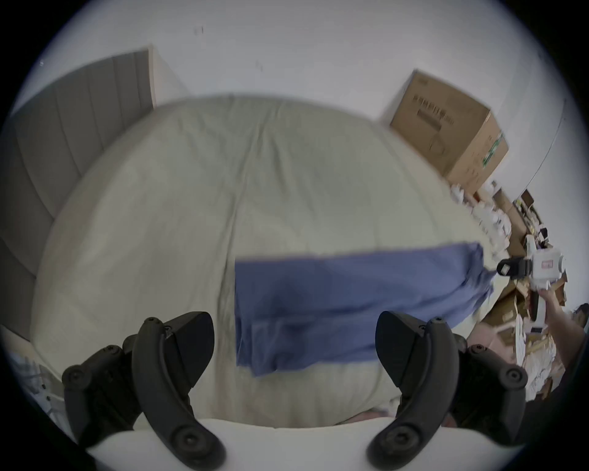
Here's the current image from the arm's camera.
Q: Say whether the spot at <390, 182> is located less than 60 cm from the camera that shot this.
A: Yes
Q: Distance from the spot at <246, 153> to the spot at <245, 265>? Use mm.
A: roughly 259 mm
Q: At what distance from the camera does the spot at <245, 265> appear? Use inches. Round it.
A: It's about 8 in away.
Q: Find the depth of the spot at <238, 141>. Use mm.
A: The camera is 371 mm from the spot at <238, 141>.
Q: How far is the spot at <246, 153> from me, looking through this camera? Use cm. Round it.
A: Looks like 34 cm.
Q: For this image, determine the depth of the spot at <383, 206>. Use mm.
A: Roughly 343 mm.
